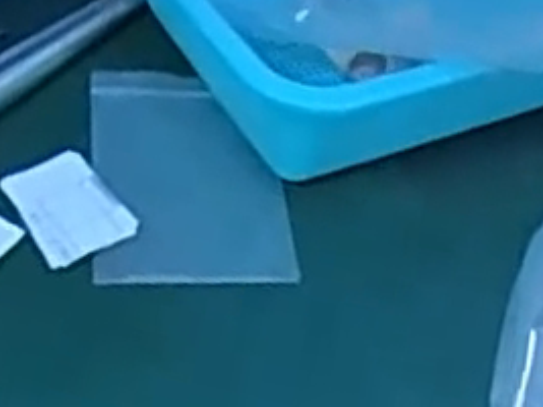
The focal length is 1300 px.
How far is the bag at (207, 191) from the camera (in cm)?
55.4
